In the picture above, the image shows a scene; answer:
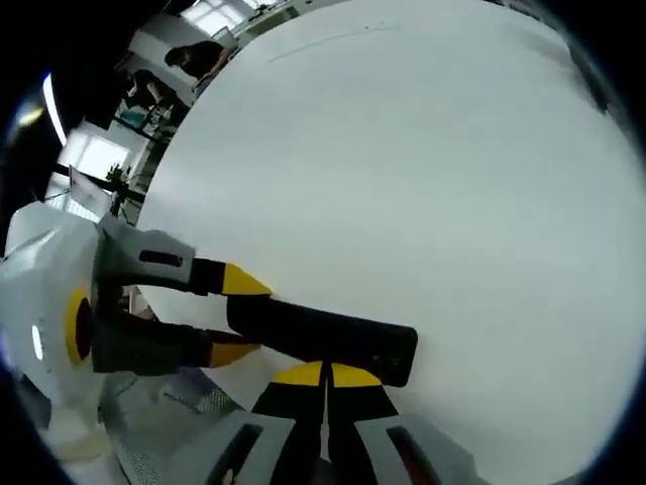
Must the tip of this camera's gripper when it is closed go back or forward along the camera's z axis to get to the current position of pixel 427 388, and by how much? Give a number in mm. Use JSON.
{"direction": "back", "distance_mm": 26}

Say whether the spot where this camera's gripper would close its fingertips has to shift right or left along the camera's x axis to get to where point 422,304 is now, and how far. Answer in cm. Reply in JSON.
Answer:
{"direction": "right", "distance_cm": 4.7}

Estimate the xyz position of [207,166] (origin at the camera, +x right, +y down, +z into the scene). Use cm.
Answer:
(-18.7, -14.9, 28.0)

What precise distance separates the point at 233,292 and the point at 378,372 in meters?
0.103

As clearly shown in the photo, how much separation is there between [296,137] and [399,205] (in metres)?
0.134

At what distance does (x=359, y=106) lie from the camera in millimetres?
166

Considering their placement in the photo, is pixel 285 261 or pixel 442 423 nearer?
pixel 442 423

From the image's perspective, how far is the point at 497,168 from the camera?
103 mm

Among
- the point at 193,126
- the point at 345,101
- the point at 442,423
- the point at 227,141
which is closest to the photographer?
the point at 442,423

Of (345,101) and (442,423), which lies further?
(345,101)

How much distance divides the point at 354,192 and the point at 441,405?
15.8cm

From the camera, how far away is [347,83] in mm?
182

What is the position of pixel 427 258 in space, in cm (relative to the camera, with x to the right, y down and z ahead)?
(6.2, -0.1, 11.9)

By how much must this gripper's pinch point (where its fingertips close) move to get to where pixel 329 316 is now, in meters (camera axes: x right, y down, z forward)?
(-0.008, -0.020, 0.002)

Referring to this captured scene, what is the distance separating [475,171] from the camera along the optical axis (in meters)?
0.111

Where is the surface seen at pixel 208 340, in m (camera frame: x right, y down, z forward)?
(-0.079, 0.054, 0.122)

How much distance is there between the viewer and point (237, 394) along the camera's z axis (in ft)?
0.538

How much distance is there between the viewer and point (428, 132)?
13.1 centimetres

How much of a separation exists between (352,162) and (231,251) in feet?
0.467

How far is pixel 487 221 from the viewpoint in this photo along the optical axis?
0.341 feet

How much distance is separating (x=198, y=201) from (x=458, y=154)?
31.8 centimetres

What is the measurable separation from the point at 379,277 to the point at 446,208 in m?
0.063

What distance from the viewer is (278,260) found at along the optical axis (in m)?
0.170

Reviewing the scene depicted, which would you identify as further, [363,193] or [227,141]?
[227,141]

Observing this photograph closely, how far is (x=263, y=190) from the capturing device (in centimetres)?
19.7

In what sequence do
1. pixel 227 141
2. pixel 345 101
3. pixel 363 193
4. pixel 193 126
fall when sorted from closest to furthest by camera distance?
1. pixel 363 193
2. pixel 345 101
3. pixel 227 141
4. pixel 193 126

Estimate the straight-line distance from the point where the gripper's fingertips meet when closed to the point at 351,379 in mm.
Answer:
45
